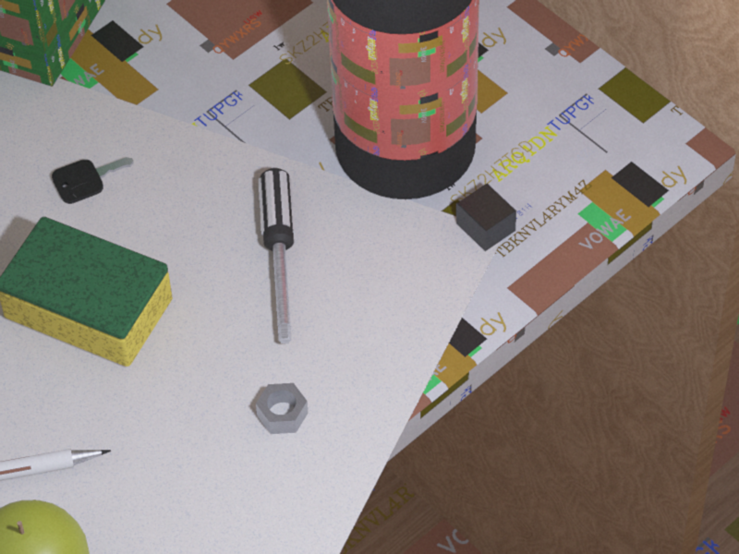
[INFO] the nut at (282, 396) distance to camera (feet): 4.6
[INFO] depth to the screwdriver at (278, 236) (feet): 4.8
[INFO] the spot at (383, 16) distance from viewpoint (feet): 4.5
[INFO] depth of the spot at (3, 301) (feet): 4.7
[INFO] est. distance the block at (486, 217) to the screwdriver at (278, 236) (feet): 0.4
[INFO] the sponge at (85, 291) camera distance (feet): 4.7
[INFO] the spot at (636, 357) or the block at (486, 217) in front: block at (486, 217)
